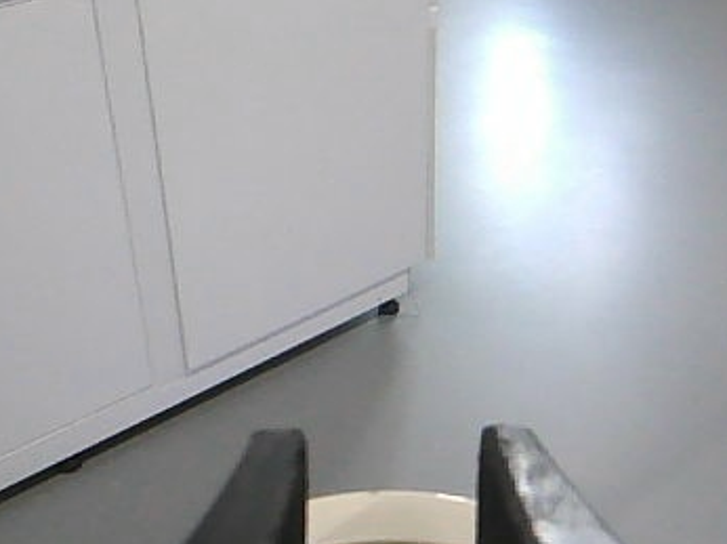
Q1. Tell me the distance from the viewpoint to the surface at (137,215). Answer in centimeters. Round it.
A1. Approximately 147cm.

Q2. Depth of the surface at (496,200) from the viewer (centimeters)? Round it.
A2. That's 230cm.

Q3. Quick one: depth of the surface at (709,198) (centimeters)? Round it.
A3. Somewhere near 226cm.

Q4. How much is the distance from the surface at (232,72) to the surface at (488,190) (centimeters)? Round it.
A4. It comes to 99cm.

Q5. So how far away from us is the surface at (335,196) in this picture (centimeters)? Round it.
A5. 170cm from the camera.

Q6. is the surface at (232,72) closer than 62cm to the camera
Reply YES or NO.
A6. NO

